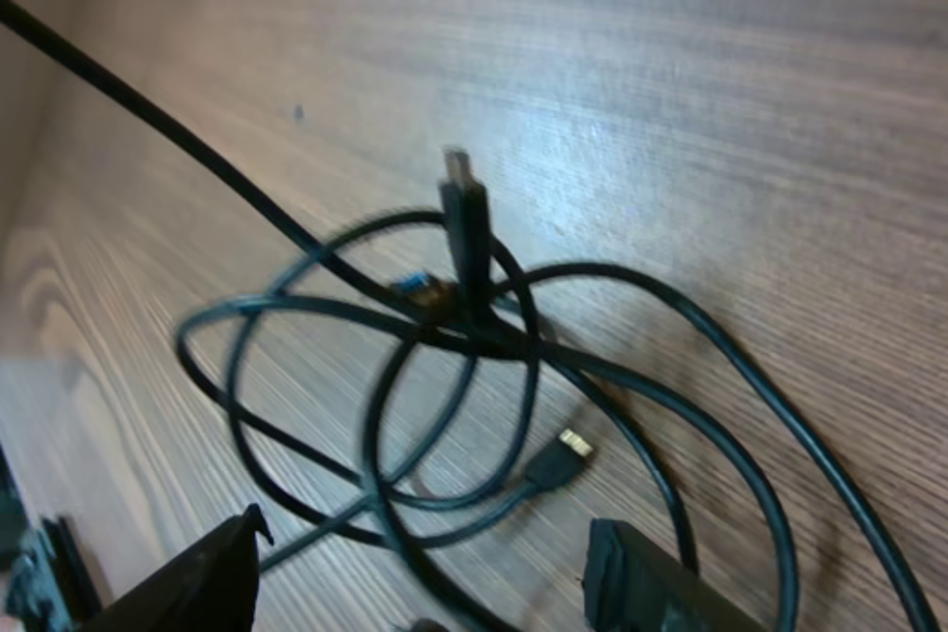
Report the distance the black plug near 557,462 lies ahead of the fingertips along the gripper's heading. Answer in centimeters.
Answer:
12.0 cm
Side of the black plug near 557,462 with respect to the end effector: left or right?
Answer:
right
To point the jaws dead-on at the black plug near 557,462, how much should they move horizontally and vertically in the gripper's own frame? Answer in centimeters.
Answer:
right 4.9 cm and down 7.3 cm
